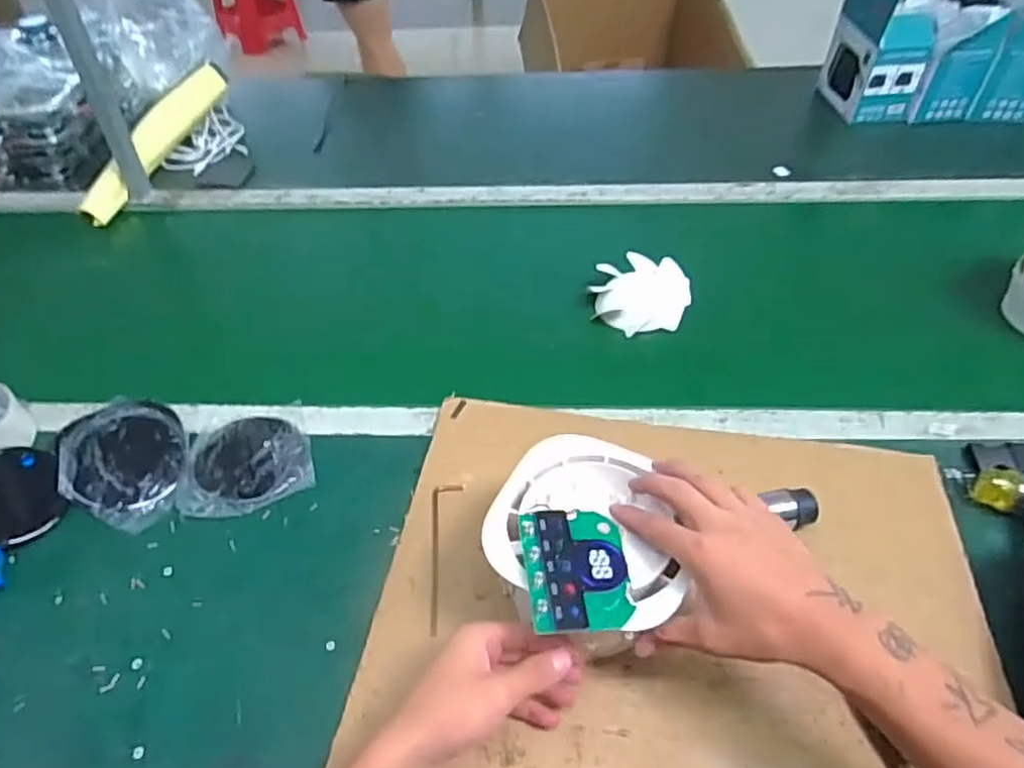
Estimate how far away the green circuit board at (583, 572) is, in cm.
43.4
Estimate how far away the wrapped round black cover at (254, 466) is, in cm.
64.3
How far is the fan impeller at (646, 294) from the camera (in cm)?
76.8
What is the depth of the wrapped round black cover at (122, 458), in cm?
63.4
